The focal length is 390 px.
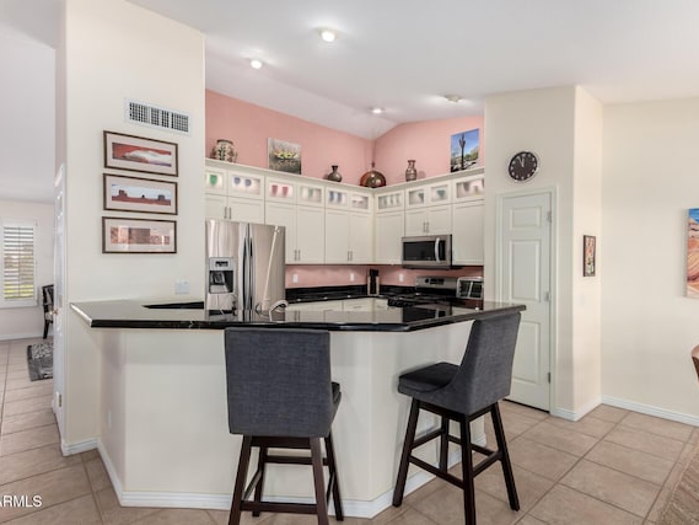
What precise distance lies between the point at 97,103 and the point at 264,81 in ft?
6.66

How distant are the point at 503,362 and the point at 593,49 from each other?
243cm

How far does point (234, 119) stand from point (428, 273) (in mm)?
3062

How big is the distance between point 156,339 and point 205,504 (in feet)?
2.96

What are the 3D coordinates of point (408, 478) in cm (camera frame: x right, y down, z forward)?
(33, 122, 223)

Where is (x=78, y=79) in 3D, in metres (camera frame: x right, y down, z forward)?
(-1.80, -1.22, 2.61)

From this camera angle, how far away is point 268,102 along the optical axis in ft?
15.7

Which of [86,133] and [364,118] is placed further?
[364,118]

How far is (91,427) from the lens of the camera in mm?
2739

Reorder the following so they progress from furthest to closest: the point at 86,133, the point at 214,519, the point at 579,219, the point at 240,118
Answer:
the point at 240,118 > the point at 579,219 > the point at 86,133 > the point at 214,519

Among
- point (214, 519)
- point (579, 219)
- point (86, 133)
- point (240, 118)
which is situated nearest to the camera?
point (214, 519)

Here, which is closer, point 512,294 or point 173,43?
point 173,43

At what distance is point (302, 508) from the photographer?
164 centimetres

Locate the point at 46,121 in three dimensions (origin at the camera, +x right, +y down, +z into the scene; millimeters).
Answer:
(-3116, -1450, 4031)

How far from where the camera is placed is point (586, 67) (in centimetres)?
311

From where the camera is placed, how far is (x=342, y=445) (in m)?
2.02

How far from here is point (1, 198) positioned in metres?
6.80

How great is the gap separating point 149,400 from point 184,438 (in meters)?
0.27

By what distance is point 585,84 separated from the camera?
339 cm

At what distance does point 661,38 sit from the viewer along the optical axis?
2655mm

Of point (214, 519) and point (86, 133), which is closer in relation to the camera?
point (214, 519)

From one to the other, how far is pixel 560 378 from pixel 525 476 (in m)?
1.33

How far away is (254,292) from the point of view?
13.4 feet
